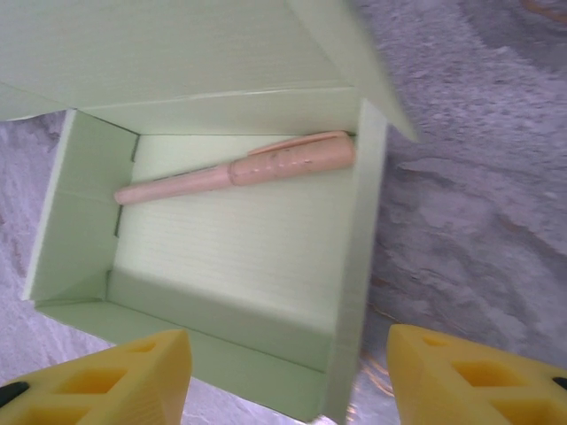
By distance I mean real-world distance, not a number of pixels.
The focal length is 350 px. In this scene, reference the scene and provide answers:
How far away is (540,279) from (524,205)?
26mm

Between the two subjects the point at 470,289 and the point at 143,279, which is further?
the point at 143,279

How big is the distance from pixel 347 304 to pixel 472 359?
1.41 inches

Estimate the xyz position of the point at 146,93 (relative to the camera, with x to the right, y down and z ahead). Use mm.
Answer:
(-52, -45, 130)

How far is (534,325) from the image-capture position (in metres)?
0.114

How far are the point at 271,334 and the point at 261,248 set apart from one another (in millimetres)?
38

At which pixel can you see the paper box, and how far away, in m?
(248, 239), 0.164 m

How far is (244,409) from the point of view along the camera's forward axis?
153mm

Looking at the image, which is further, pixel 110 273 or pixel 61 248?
pixel 110 273

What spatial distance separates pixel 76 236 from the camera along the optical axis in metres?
0.181

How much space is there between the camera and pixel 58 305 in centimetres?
17.8

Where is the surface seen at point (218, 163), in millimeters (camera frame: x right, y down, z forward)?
(-34, -25, 176)

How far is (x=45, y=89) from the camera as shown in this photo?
5.74 inches

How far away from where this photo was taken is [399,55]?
0.148 meters

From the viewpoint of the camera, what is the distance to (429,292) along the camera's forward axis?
12.9cm

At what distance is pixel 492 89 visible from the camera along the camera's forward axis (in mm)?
131

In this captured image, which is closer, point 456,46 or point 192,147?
point 456,46

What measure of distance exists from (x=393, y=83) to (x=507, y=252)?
81mm
